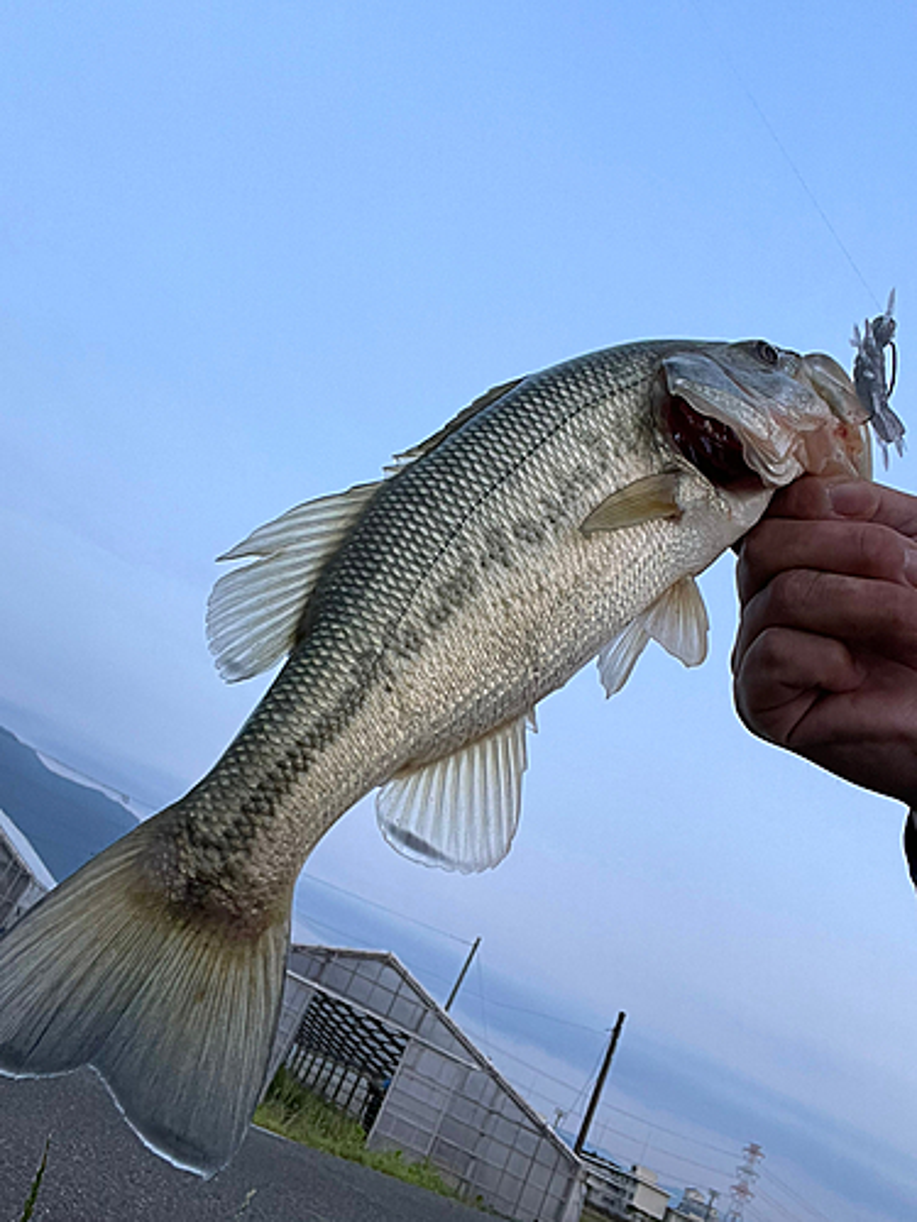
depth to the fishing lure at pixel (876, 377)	0.661m
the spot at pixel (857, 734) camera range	0.598m
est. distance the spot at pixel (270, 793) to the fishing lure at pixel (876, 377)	0.344m
